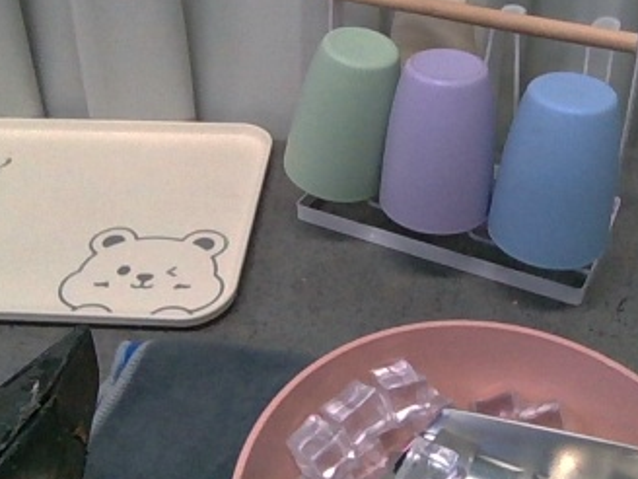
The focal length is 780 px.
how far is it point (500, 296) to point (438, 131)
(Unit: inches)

5.4 in

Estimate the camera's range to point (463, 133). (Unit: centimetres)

47.9 cm

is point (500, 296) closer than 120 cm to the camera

Yes

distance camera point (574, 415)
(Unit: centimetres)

37.6 cm

